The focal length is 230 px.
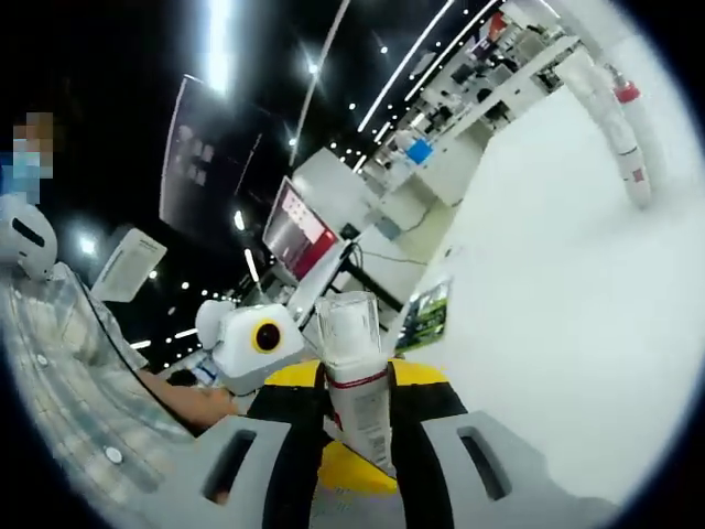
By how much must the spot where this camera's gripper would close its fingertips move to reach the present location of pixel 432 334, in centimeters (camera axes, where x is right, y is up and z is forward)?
(11.5, -6.6, 22.6)

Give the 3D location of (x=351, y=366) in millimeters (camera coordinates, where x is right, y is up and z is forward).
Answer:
(-1, -47, 96)

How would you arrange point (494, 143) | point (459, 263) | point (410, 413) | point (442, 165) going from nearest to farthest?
point (410, 413), point (459, 263), point (494, 143), point (442, 165)

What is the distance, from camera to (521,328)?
0.211 m

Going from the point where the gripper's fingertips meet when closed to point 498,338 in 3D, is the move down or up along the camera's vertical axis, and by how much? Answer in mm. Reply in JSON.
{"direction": "down", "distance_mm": 40}

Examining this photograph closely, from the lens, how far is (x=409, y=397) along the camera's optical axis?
0.241 feet

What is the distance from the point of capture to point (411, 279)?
2.209 meters

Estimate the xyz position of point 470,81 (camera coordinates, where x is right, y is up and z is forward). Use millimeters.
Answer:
(2605, 4025, 3579)

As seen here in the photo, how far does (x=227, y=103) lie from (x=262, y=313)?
0.563 m

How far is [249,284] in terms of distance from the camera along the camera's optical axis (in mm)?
4935

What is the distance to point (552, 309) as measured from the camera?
7.32 inches

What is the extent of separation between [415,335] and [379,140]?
5.700 meters

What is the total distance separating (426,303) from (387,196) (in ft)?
11.330

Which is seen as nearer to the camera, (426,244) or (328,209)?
(426,244)

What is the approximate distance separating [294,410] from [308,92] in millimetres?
3798

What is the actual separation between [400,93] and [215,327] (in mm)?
6250

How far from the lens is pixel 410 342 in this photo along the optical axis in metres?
0.391

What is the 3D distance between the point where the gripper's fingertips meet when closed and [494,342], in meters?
0.197

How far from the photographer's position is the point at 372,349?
0.325 feet

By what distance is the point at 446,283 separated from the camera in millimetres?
429

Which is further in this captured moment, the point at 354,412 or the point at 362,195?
the point at 362,195

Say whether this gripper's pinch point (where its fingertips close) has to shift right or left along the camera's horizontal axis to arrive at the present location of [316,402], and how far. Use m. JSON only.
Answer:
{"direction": "left", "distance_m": 0.025}

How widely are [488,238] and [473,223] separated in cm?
11.5

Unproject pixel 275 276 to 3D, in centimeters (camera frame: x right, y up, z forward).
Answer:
(-170.7, -34.1, 485.5)

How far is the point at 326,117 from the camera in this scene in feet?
13.092

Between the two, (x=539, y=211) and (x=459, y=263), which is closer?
(x=539, y=211)

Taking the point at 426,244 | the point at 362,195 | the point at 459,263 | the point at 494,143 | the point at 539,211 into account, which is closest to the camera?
the point at 539,211
